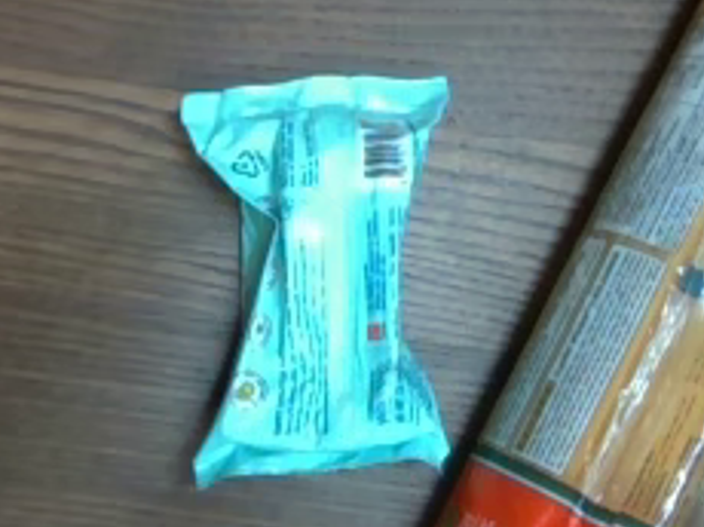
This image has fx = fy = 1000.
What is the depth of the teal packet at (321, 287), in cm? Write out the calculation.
Physical span ≈ 12.4 cm
Edge pixels: (314, 78), (328, 469)
Apparent span = √((328 - 314)² + (469 - 78)²) = 391 px
Depth = focal length × physical span / apparent span = 1000 × 12.4 / 391 = 31.7 cm
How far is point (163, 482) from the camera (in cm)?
33.1
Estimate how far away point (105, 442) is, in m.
0.33
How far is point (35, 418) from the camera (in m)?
0.33
